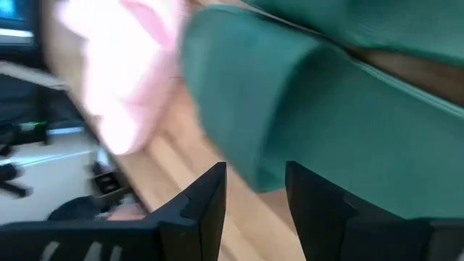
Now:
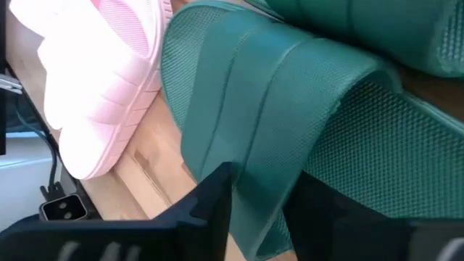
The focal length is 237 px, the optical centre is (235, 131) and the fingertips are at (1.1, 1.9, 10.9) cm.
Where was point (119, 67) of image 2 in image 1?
[148, 57]
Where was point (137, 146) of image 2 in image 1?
[165, 125]
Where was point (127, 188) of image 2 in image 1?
[157, 163]
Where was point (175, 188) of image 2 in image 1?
[199, 159]
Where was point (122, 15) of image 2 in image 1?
[148, 16]
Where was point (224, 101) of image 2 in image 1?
[226, 80]
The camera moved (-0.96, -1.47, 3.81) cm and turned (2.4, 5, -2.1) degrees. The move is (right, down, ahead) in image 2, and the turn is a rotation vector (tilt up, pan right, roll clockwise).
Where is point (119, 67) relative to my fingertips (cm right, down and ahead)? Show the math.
Same point in image 1: (148, 57)
Lens distortion: small
Without the rotation = (148, 57) rotated by (-2.4, -5, 2.1) degrees = (128, 62)
Shift in x = 128 - 119 = 9 px, too small to triangulate
Depth by eye ≈ 18.0 cm
Right of the camera = (x - centre x) * depth / focal length = (119 - 235) * 18.0 / 237 = -8.8 cm
Down from the camera = (y - centre y) * depth / focal length = (67 - 131) * 18.0 / 237 = -4.9 cm
From the fingertips = (right, down, depth) - fingertips = (-8.8, -4.9, 18.0) - (1.1, 1.9, 10.9) = (-9.9, -6.8, 7.1) cm
Would closing now pinch that exact spot? no
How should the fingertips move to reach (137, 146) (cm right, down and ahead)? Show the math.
Same point in image 1: (165, 125)
Lens distortion: small
Without the rotation = (165, 125) rotated by (-2.4, -5, 2.1) degrees = (142, 132)
Shift in y = 132 - 146 = -14 px
Pixels from centre = 132 - 131 = 1 px
Depth = (focal length * move down - pixels from centre * move ahead) / shift = (237 * (-1.47) - 1 * 3.81) / (-14) = (-348.39 - 3.81) / (-14) = -352.2 / (-14) = 25.2 cm
Right of the camera = (x - centre x) * depth / focal length = (137 - 235) * 25.2 / 237 = -10.4 cm
Down from the camera = (y - centre y) * depth / focal length = (146 - 131) * 25.2 / 237 = 1.6 cm
From the fingertips = (right, down, depth) - fingertips = (-10.4, 1.6, 25.2) - (1.1, 1.9, 10.9) = (-11.5, -0.3, 14.3) cm
Would closing now pinch that exact spot? no
